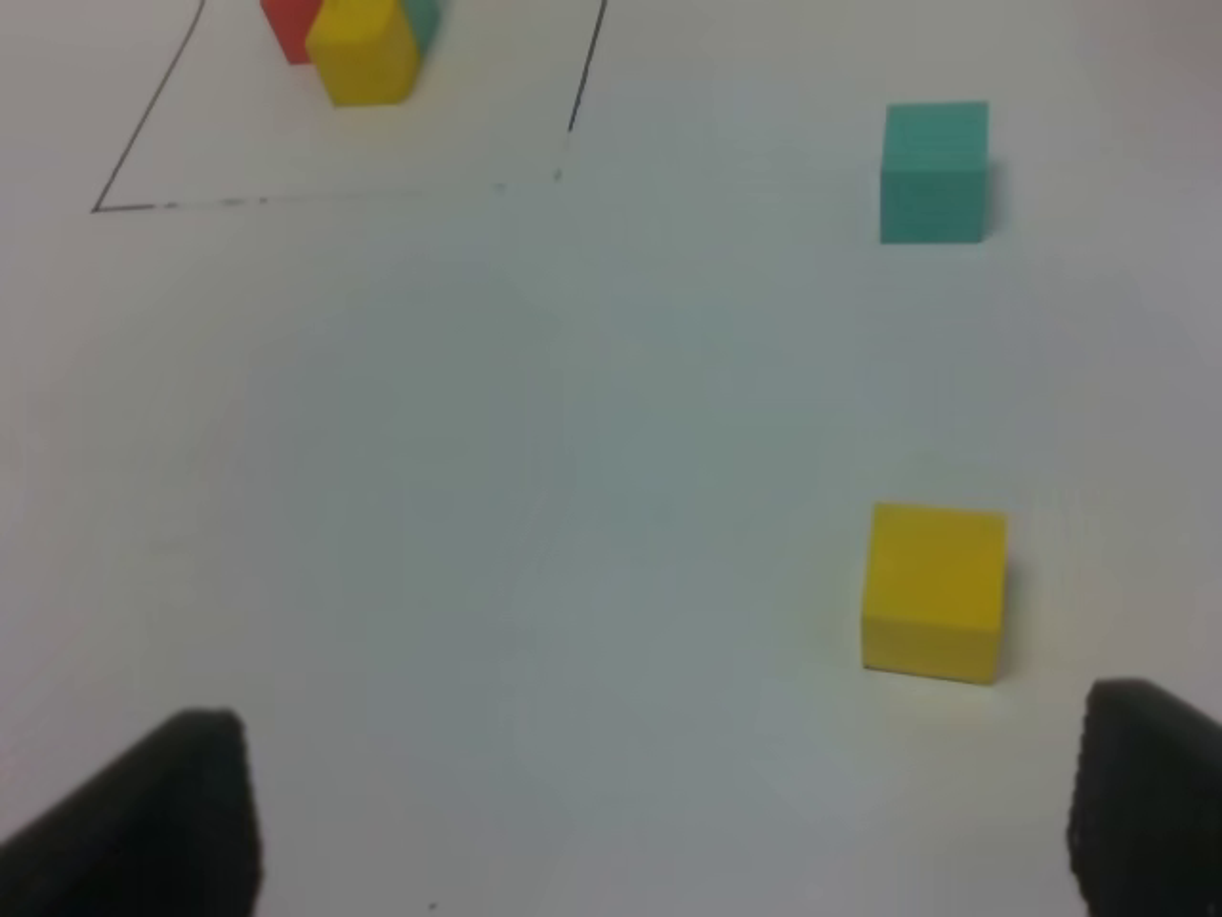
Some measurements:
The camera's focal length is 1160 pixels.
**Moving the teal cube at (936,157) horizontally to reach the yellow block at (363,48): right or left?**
Left.

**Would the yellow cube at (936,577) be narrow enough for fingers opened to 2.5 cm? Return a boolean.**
False

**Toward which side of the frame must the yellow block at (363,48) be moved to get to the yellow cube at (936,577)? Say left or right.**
Right.

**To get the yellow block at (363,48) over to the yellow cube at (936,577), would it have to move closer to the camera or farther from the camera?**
Closer.

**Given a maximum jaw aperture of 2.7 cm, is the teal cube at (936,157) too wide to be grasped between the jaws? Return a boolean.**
True

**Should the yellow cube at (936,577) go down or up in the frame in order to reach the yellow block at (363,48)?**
Up.

